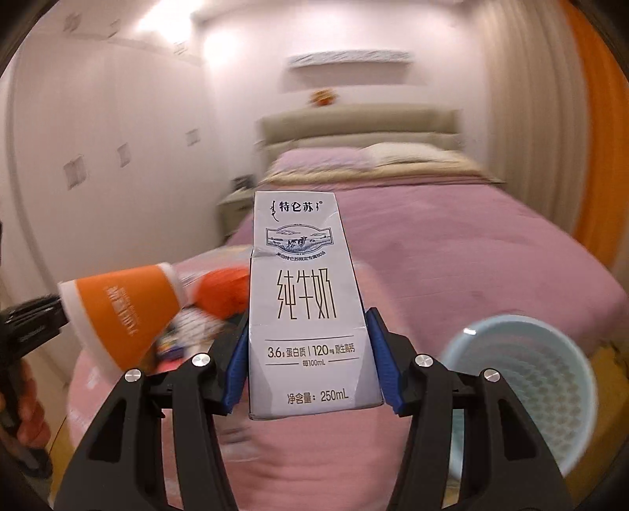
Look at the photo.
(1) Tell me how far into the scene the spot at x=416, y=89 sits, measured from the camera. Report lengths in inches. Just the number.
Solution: 69.3
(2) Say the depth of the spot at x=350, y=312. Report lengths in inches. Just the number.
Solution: 4.3
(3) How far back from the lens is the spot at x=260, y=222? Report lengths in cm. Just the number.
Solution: 14.2
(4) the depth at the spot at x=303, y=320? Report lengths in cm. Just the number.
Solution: 10.5
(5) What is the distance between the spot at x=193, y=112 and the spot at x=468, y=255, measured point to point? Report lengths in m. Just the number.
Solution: 2.171
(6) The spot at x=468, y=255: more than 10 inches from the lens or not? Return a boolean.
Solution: true
